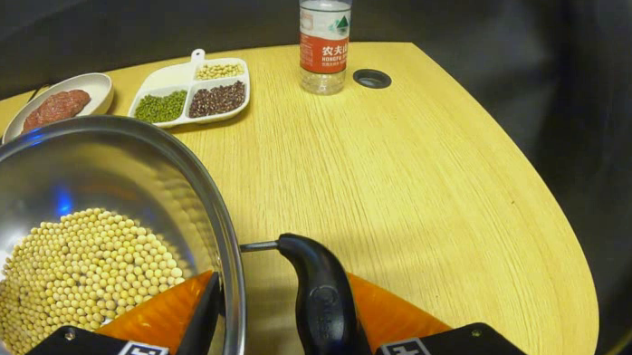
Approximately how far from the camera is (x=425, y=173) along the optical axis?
0.276 metres

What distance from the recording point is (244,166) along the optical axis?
0.276 metres

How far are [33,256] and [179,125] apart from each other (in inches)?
9.43

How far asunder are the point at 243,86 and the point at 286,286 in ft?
0.926

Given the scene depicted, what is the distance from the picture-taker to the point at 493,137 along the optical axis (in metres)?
0.319

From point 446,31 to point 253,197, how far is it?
515mm

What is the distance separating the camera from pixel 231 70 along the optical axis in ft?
1.263

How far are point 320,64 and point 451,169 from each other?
0.204 meters

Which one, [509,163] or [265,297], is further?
[509,163]

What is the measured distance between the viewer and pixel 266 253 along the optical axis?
21.5cm

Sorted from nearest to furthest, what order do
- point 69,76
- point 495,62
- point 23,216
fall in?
point 23,216, point 69,76, point 495,62

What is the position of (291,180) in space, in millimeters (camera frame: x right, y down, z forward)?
(-23, 3, 266)

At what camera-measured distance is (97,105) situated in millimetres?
294

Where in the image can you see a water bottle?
(324,18)

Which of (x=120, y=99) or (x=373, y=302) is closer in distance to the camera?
(x=373, y=302)

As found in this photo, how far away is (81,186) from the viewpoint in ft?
0.590

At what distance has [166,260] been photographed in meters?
0.172

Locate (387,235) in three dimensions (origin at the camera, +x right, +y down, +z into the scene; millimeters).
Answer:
(60, 54, 229)
